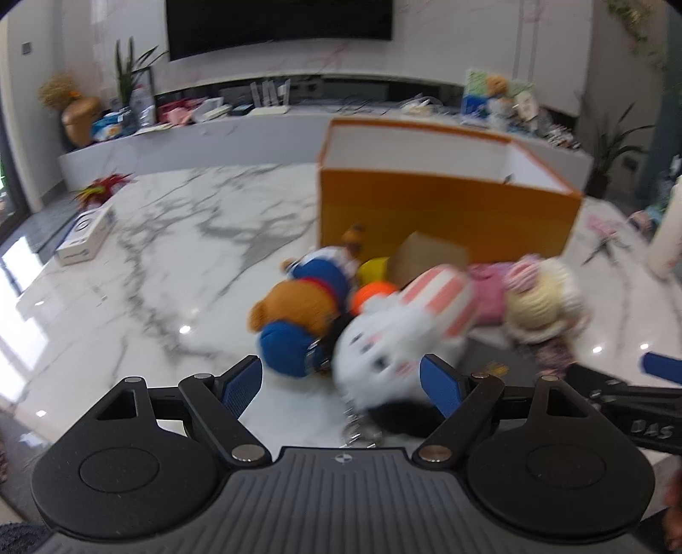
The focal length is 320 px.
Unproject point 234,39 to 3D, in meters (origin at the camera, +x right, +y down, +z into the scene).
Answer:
(-0.566, -1.268, 1.246)

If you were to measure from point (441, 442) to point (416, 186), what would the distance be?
0.841 ft

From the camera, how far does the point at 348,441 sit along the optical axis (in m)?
0.189

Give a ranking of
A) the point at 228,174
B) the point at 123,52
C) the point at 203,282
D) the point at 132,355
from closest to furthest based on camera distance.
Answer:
the point at 132,355 → the point at 203,282 → the point at 228,174 → the point at 123,52

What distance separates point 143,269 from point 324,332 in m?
0.237

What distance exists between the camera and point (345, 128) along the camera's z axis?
418 millimetres

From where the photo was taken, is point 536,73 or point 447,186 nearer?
point 447,186

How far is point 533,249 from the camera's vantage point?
31.9 centimetres

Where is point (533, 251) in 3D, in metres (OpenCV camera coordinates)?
(0.222, -0.034, 0.321)

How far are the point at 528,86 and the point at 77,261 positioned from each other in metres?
2.188

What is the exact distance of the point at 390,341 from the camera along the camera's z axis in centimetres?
16.9

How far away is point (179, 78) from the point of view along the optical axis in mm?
1388

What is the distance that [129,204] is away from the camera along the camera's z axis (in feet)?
1.364

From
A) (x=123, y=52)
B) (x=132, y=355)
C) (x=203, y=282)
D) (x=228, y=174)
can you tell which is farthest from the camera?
(x=123, y=52)

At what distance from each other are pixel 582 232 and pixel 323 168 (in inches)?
18.13

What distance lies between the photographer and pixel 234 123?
1.361 metres

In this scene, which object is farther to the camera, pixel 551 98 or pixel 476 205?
pixel 551 98

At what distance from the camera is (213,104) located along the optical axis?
4.747ft

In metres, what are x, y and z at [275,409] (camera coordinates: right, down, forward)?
(-0.047, 0.090, 0.207)

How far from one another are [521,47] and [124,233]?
7.017ft

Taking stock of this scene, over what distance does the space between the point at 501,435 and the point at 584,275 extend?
416 mm

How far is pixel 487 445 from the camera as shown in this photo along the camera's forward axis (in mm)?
58

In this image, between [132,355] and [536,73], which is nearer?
[132,355]
